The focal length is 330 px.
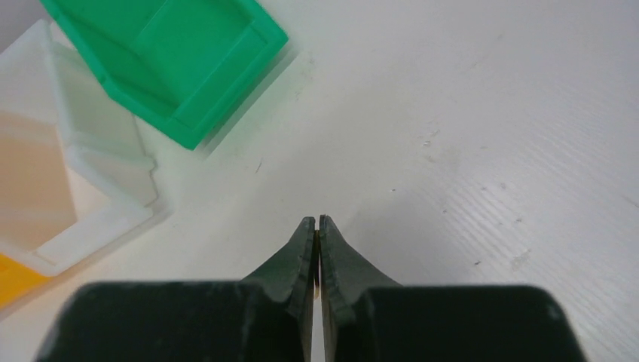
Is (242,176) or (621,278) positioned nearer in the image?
(621,278)

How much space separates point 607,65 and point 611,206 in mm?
90

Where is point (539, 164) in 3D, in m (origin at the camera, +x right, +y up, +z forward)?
(0.141, 0.010, 0.203)

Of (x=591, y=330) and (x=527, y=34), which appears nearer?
(x=591, y=330)

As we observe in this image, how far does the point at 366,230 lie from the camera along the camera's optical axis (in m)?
0.232

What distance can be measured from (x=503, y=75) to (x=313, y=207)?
0.162m

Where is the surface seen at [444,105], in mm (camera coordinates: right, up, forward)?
(91, 54, 229)

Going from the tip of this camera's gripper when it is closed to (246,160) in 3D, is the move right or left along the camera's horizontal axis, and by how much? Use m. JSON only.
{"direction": "left", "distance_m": 0.059}

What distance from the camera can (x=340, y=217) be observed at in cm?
24.0

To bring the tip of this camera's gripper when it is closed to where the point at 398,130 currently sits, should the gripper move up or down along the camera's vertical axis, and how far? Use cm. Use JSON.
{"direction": "up", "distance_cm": 5.5}

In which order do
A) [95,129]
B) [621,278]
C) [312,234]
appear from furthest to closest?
1. [95,129]
2. [621,278]
3. [312,234]

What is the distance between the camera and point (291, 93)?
273 mm

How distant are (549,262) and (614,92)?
0.113m

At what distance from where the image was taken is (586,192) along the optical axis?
0.193 m

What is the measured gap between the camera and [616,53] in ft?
0.668

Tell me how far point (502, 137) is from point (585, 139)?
0.046 m

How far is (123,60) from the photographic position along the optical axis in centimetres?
28.2

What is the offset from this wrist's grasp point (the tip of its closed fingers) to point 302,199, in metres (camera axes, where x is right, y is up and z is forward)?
(-0.010, 0.003, 0.103)

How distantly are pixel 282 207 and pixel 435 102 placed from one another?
0.455 feet

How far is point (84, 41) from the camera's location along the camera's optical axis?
0.823 feet

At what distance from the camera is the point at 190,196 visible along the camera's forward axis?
28.9 centimetres

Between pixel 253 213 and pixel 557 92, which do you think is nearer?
pixel 557 92

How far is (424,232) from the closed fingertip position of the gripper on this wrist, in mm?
103

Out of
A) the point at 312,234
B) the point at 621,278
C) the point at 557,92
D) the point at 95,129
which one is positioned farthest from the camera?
the point at 95,129

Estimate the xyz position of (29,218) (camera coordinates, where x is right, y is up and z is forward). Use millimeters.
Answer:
(-256, -34, 287)

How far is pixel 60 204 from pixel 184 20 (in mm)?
221

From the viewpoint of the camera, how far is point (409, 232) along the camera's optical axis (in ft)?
0.728
